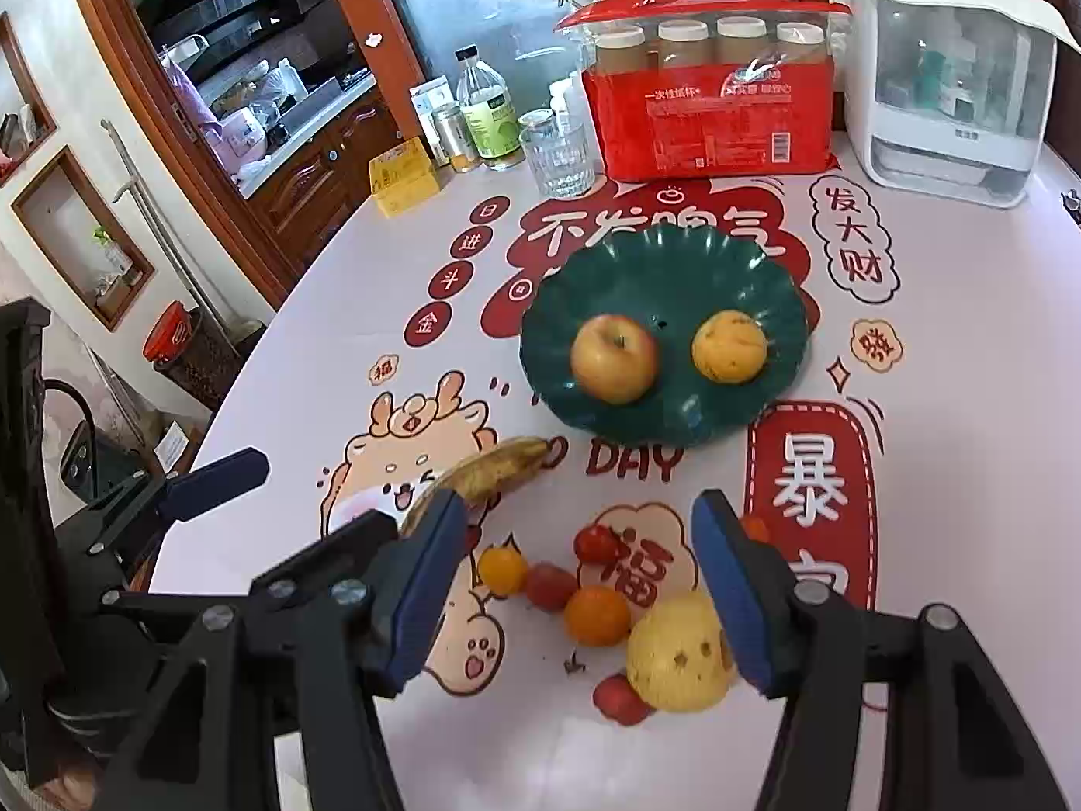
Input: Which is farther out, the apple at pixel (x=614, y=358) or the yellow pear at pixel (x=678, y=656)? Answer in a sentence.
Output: Of the apple at pixel (x=614, y=358) and the yellow pear at pixel (x=678, y=656), the more remote from the camera is the apple.
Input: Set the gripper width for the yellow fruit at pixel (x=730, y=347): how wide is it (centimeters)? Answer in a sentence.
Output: The width across the yellow fruit at pixel (x=730, y=347) works out to 5 centimeters.
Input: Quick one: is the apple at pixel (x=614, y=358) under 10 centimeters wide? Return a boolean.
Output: True
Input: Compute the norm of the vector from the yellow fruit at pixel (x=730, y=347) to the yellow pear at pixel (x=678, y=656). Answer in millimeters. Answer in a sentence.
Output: The actual distance between the yellow fruit at pixel (x=730, y=347) and the yellow pear at pixel (x=678, y=656) is close to 205 millimeters.
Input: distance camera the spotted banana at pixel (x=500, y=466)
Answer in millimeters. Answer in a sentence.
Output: The distance between the lens and the spotted banana at pixel (x=500, y=466) is 328 millimeters.
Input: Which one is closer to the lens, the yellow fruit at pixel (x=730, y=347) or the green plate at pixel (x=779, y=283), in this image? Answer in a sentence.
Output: Comparing how far the yellow fruit at pixel (x=730, y=347) and the green plate at pixel (x=779, y=283) are from the camera, the nearer is the yellow fruit.
